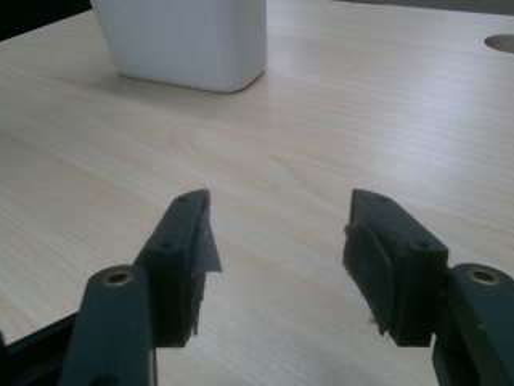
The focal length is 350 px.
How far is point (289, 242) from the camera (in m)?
0.171
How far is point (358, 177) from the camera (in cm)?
20.0
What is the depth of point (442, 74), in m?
0.275
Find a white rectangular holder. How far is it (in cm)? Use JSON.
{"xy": [185, 41], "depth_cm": 26.3}
